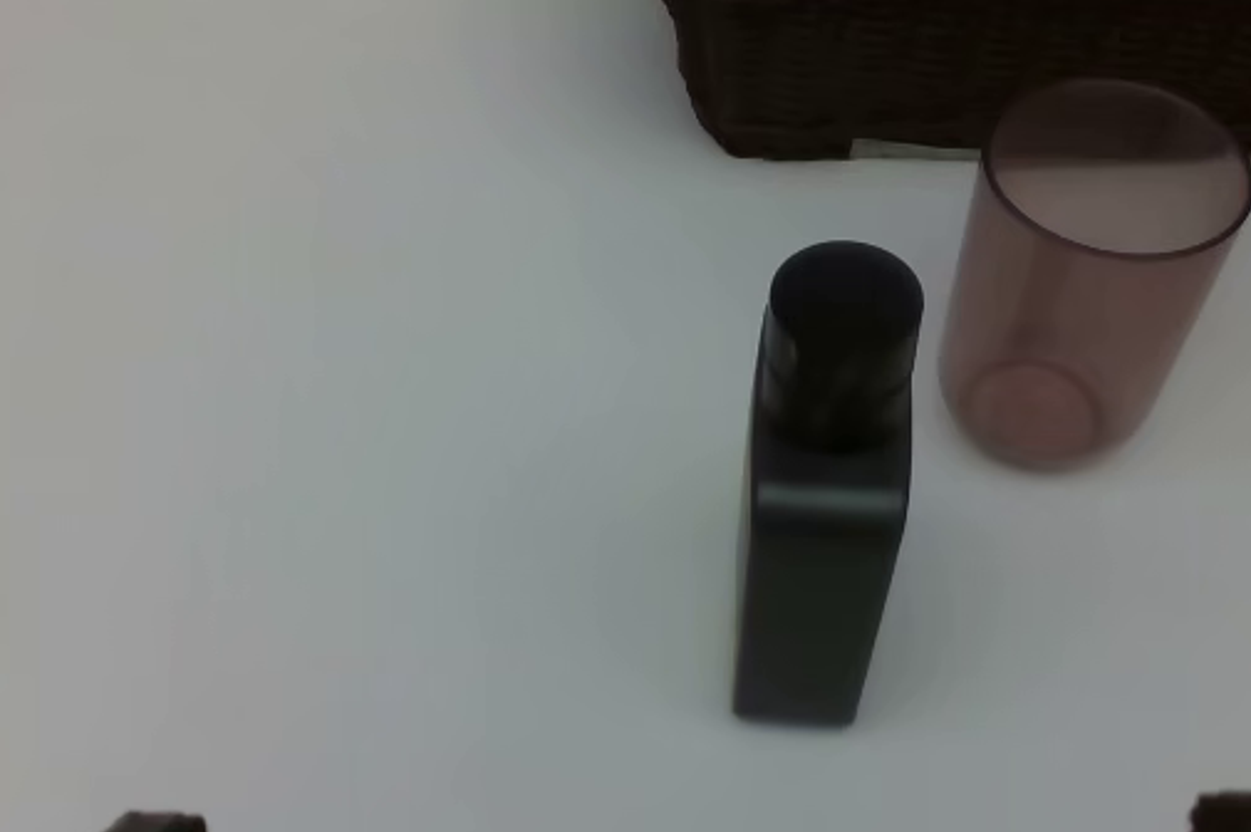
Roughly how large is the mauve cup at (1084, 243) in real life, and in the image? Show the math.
Actual span ≈ 10.6 cm
Opposite edges: (983, 445), (1162, 89)
Span in pixels = sqrt((1162 - 983)^2 + (445 - 89)^2) = 398 px
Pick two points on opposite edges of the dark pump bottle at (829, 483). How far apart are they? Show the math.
Actual span ≈ 3.4 cm
Opposite edges: (745, 476), (908, 490)
Span in pixels = sqrt((908 - 745)^2 + (490 - 476)^2) = 164 px
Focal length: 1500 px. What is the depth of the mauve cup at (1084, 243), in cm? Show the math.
Depth = focal length * actual span / span in pixels = 1500 * 10.6 / 398 = 39.9 cm
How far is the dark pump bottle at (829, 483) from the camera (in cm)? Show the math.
Depth = focal length * actual span / span in pixels = 1500 * 3.4 / 164 = 31.1 cm
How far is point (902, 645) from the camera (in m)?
0.40
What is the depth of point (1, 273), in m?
0.47
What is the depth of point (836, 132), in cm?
49.4
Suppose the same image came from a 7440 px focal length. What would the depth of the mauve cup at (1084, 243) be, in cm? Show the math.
Depth = focal length * actual span / span in pixels = 7440 * 10.6 / 398 = 198.2 cm
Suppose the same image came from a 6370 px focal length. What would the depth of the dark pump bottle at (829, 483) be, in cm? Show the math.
Depth = focal length * actual span / span in pixels = 6370 * 3.4 / 164 = 132.1 cm
